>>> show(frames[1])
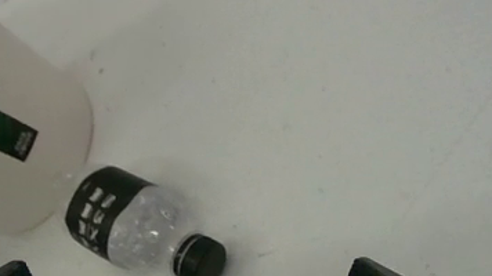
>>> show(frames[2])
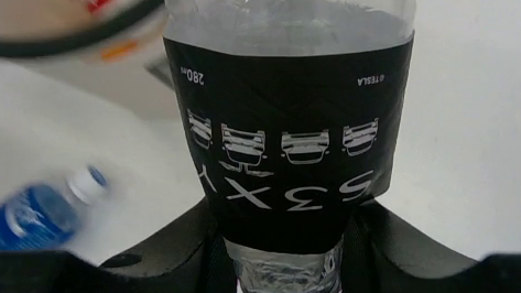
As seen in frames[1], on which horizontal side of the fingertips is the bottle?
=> left
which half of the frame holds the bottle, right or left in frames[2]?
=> left
